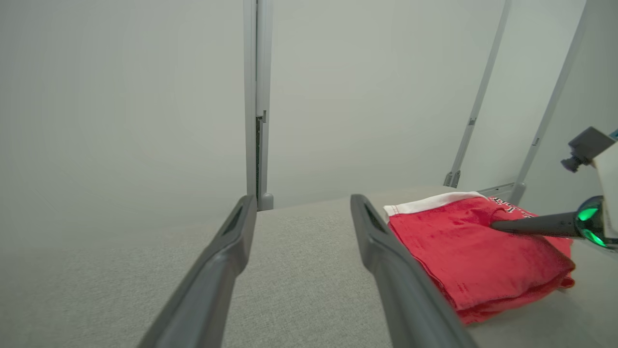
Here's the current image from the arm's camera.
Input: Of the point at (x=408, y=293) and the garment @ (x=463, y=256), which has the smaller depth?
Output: point at (x=408, y=293)
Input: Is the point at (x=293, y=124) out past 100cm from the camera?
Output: No.
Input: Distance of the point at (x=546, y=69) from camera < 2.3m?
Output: Yes.
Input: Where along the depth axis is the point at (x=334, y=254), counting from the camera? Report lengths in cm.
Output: 32.6
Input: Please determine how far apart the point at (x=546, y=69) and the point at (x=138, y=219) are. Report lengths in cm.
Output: 167.1
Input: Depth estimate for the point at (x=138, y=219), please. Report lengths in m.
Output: 0.639
